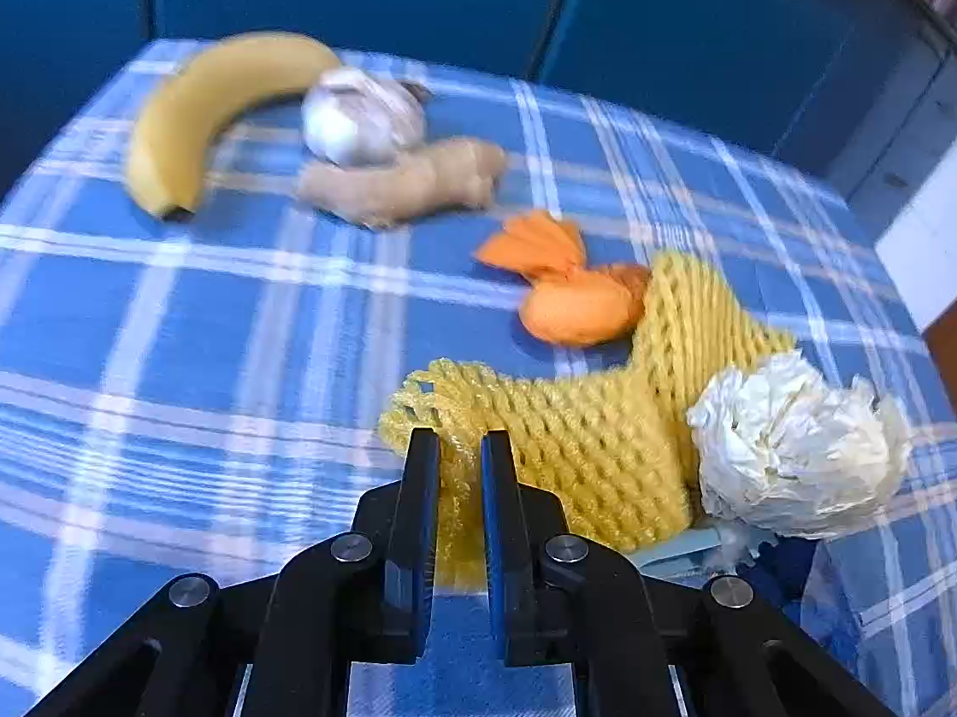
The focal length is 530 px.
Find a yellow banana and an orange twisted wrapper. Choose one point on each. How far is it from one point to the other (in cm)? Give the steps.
Yellow banana: at (241, 73), depth ≈ 22.0 cm
Orange twisted wrapper: at (578, 304), depth ≈ 18.0 cm
Offset in the image plane ≈ 18.5 cm
Depth offset = 22.0 − 18.0 = 4.0 cm
Distance = √(offset in the image plane² + depth offset²) = √(18.5² + 4.0²) = 18.9 cm
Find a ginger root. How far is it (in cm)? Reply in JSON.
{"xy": [459, 169], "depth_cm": 21.4}
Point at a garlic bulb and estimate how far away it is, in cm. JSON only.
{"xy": [359, 119], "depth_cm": 21.0}
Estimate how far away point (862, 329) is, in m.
0.254
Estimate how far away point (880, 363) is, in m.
0.240
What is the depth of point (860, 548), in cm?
16.2
